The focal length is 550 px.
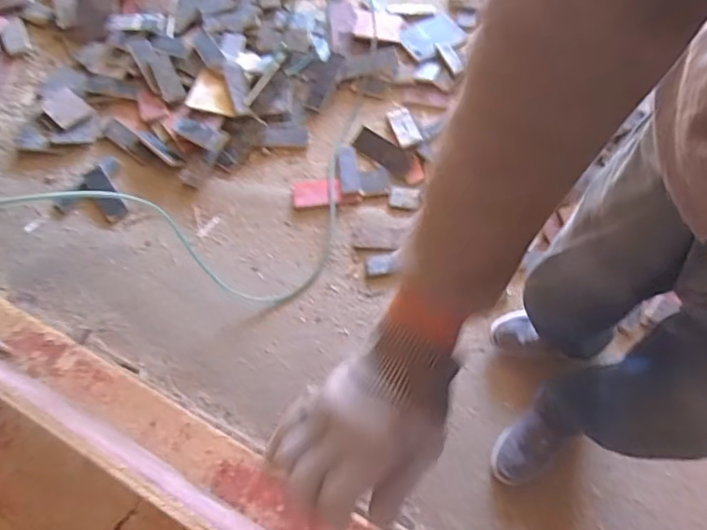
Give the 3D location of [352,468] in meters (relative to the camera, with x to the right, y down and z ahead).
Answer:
(-0.001, 0.137, 0.381)

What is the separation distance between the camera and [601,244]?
24.79 inches

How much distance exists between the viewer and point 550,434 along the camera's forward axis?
1172 mm

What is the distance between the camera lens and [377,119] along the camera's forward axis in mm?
1631

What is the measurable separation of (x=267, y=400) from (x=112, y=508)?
0.71 m

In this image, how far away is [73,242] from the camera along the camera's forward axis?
4.889 ft

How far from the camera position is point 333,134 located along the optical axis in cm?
161.4

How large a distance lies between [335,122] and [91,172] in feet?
2.47

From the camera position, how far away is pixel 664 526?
3.717ft

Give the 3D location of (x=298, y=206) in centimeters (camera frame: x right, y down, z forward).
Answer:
(-15.4, -16.3, 150.7)

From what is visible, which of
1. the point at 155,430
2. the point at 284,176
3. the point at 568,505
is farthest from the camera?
the point at 284,176

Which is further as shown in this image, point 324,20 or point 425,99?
point 324,20

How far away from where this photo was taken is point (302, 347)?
1354mm

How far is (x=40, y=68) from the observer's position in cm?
178.0

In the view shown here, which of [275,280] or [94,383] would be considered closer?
[94,383]

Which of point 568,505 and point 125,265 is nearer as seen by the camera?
point 568,505

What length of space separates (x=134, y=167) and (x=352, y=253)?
683mm

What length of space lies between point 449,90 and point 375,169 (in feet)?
1.19

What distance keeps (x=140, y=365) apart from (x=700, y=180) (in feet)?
4.09

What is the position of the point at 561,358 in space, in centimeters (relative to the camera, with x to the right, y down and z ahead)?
(45.7, 20.4, 123.5)

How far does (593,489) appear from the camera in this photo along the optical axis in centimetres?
117.2

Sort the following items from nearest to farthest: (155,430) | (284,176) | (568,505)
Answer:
(155,430), (568,505), (284,176)

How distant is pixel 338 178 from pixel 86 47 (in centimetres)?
103.1
